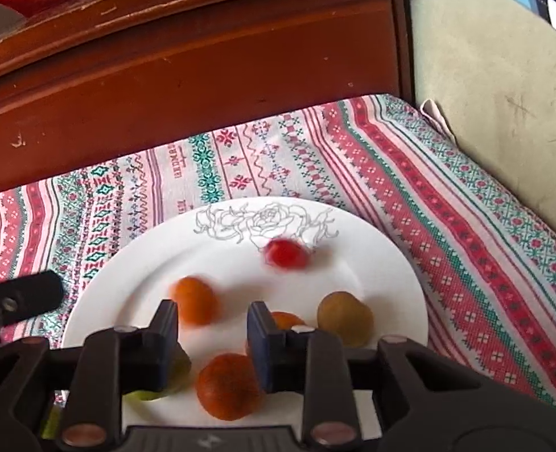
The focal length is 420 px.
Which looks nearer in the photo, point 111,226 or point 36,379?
point 36,379

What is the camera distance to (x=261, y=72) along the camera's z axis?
0.358m

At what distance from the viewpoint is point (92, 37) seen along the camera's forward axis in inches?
11.38

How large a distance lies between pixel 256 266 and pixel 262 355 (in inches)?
6.36

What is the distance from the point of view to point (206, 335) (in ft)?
0.763

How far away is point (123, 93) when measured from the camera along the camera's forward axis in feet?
1.106

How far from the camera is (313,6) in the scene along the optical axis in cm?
33.0

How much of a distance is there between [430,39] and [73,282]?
1.209 feet

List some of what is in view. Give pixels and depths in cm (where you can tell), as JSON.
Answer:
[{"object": "green cushion", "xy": [526, 124], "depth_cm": 26.2}, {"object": "blurred red cherry tomato", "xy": [284, 254], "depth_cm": 26.1}, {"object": "brownish-green fruit", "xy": [345, 317], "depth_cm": 20.1}, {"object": "small orange fruit", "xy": [284, 320]}, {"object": "white plate", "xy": [123, 300], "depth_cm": 25.3}]

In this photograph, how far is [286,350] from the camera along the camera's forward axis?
0.102m

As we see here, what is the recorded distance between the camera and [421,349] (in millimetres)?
89

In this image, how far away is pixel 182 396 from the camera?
20.2 cm

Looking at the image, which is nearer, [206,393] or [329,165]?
[206,393]

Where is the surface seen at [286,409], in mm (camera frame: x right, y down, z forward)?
(6, 87, 190)

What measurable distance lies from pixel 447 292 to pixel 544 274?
2.52 inches

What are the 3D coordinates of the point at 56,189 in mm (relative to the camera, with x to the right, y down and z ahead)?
(-203, -33, 352)

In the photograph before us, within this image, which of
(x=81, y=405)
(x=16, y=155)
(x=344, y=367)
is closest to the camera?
(x=81, y=405)

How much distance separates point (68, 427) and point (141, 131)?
0.342 metres
